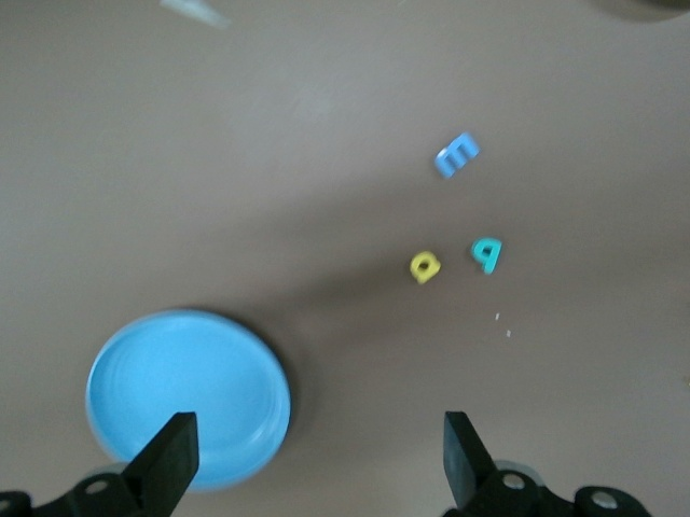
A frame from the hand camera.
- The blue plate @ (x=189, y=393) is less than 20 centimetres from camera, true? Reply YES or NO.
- NO
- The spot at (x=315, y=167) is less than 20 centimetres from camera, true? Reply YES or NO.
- NO
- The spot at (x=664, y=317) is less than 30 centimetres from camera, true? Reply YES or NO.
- NO
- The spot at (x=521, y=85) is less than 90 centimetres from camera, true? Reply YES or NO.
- YES
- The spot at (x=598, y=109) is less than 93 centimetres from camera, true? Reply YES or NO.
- YES
